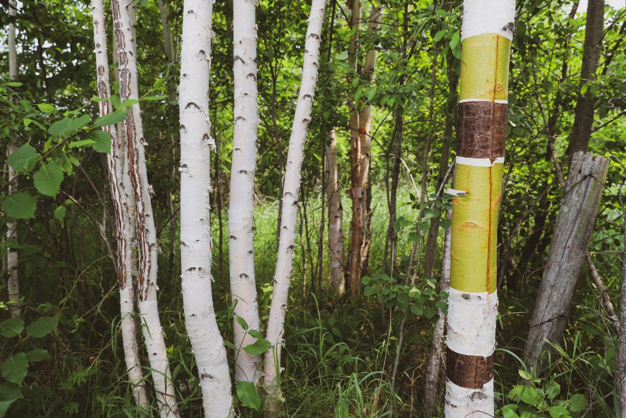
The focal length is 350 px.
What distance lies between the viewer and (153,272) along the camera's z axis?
1819 millimetres

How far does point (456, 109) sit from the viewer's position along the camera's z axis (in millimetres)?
2412

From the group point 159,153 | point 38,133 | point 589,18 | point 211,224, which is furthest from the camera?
point 211,224

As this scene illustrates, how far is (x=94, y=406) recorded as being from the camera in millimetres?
2064

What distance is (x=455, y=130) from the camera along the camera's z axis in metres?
2.58

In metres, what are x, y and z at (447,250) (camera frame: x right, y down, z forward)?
(0.83, 0.25, 2.18)

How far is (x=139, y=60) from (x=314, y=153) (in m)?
2.87

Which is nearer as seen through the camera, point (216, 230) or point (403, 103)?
point (403, 103)

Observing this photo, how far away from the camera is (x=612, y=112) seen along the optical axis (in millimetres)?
2441

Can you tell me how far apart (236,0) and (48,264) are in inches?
95.2

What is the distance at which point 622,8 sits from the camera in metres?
2.49

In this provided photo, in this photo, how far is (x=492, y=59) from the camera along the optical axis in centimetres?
110

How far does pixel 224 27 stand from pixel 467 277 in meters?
2.97

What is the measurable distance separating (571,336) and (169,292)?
340 cm

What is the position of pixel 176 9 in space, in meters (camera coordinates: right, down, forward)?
(-1.34, -1.95, 3.46)

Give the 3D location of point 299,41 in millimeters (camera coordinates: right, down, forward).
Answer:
(-114, -1385, 2928)

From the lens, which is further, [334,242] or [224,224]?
[224,224]

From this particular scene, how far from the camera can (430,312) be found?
77.5 inches

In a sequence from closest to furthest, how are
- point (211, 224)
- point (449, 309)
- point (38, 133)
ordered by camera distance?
point (449, 309)
point (38, 133)
point (211, 224)

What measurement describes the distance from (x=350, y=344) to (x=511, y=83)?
232 centimetres

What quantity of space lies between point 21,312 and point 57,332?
41cm

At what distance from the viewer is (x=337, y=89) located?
257 cm

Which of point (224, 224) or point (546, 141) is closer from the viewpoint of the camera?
point (546, 141)
